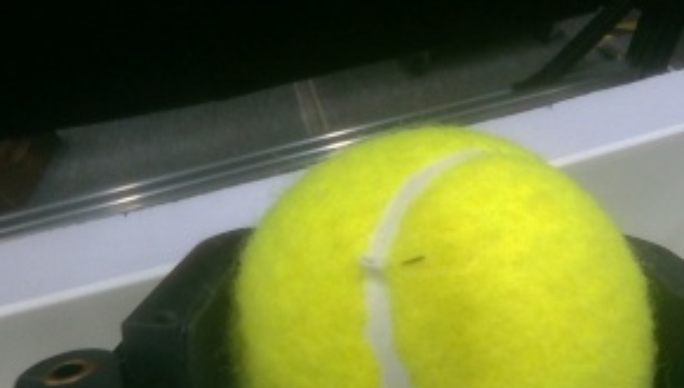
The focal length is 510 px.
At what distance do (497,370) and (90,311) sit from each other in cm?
11.6

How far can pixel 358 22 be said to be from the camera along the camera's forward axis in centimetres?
114.8

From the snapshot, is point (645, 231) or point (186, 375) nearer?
point (186, 375)

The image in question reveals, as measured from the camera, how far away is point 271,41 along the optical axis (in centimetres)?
113.4

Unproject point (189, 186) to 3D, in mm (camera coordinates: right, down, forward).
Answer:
(-345, -14, 1192)

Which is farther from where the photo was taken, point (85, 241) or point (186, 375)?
point (85, 241)

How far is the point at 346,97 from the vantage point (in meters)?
1.356

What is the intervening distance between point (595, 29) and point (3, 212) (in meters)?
1.463

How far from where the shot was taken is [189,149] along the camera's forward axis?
1.274 meters

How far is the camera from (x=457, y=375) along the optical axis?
0.191 feet

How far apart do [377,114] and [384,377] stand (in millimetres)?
1279

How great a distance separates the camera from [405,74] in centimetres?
140.6

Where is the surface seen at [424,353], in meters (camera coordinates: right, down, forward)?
(0.010, 0.019, 0.059)

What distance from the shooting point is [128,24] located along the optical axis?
1.030m

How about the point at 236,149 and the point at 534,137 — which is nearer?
the point at 534,137

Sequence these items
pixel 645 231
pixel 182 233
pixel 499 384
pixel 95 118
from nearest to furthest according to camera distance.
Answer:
pixel 499 384 < pixel 645 231 < pixel 182 233 < pixel 95 118

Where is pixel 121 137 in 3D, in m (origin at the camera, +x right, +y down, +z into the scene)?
(-0.547, -0.138, 1.321)

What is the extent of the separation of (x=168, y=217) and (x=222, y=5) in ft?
2.870

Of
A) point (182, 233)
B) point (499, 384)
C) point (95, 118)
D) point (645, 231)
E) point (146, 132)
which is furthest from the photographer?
point (146, 132)

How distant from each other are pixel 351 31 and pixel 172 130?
0.515 meters

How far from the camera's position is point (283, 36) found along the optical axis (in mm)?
1130

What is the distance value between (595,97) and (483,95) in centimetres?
107.5

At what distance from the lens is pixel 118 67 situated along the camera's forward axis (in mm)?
1095
